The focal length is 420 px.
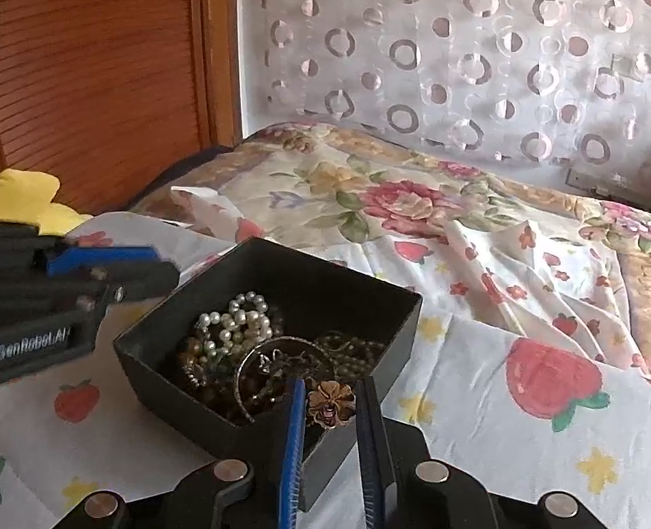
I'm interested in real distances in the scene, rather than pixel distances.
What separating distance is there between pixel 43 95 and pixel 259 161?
60.7 cm

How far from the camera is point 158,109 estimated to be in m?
1.06

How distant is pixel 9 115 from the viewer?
25.28 inches

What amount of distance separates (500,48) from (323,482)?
188.0 centimetres

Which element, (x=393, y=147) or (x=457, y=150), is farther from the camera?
(x=457, y=150)

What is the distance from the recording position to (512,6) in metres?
1.42

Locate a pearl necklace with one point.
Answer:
[238,313]

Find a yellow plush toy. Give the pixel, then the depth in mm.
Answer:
(18, 198), 537 mm

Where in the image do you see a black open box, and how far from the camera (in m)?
(169, 386), 0.184 m

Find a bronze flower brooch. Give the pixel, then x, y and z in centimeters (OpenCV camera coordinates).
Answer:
(329,403), at (0.1, 4.2, 12.2)

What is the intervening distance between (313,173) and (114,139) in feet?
1.77

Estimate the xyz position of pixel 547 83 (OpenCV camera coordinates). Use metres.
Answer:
(0.961, -0.802, 1.535)

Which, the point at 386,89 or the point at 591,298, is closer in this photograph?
the point at 591,298

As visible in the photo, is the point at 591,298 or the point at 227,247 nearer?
the point at 227,247

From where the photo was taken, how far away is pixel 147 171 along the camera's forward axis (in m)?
1.09

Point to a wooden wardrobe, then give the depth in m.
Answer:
[73, 31], 0.717 m

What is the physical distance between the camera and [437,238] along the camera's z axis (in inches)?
35.14

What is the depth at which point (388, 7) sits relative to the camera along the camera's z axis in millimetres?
1646

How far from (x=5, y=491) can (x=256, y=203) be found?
0.84 m

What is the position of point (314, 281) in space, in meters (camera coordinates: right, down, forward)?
(-0.007, 0.011, 0.270)

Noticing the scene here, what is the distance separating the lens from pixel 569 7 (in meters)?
1.30

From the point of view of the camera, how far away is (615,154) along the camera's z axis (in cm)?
152.6
